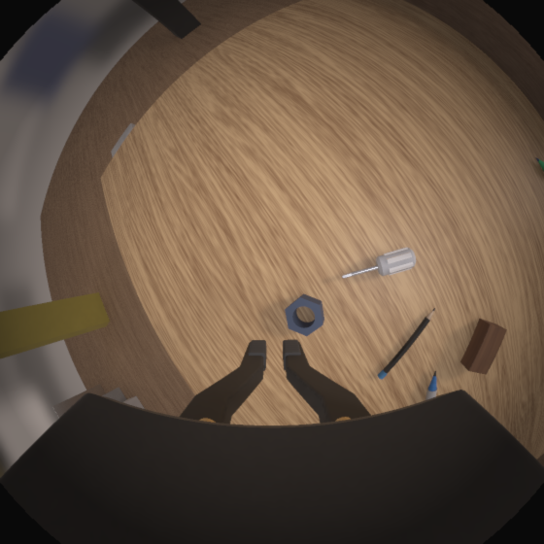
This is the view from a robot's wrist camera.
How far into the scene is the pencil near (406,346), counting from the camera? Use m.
About 0.199m

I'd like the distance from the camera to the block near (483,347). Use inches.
About 5.9in

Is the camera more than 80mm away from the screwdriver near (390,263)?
Yes

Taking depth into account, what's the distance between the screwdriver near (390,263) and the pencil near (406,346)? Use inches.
About 3.9in

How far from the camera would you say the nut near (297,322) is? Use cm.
About 23.5cm

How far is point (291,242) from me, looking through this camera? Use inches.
About 9.5in

